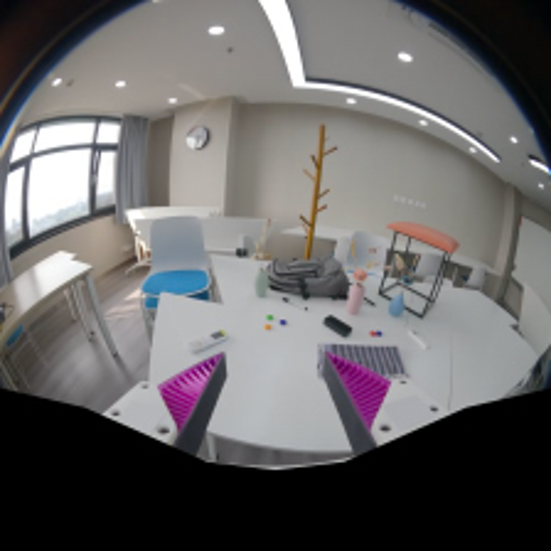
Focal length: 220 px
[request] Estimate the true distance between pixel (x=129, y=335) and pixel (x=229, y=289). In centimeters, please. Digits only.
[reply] 133.4
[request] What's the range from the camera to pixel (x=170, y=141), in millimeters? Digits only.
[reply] 2724
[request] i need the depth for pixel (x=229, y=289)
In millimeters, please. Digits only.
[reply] 1165
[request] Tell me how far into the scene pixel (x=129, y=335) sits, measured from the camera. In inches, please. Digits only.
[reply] 64.3
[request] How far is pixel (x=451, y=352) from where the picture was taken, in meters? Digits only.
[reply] 0.710
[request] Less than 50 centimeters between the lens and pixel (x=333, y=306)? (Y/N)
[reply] N.
